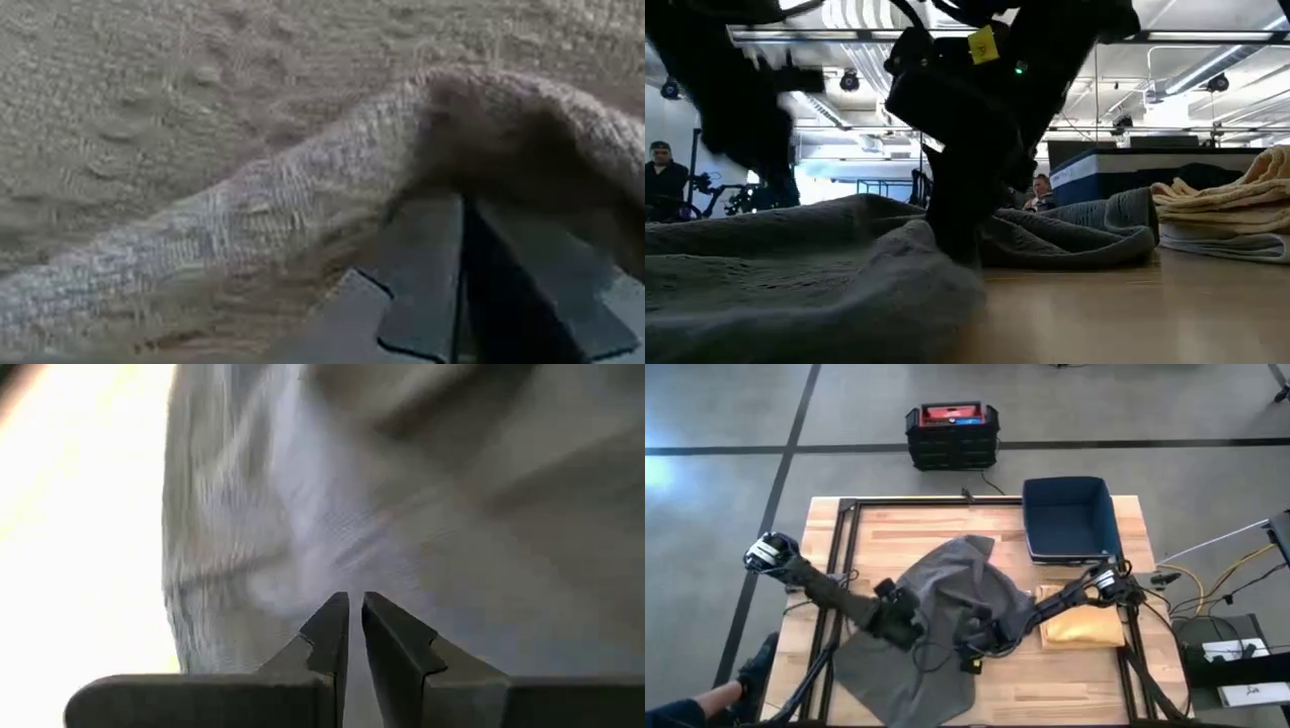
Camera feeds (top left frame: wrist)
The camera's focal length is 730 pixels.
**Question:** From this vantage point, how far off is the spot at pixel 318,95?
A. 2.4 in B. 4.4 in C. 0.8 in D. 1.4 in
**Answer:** B. 4.4 in

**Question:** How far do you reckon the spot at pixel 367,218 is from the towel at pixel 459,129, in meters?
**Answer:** 0.017 m

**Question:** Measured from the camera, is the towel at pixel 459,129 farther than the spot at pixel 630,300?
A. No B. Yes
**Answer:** B. Yes

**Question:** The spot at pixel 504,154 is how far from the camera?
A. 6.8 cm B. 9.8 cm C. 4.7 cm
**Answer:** B. 9.8 cm

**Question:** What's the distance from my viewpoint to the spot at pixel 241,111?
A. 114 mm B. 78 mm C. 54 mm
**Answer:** A. 114 mm

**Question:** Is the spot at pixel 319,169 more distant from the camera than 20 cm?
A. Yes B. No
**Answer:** B. No

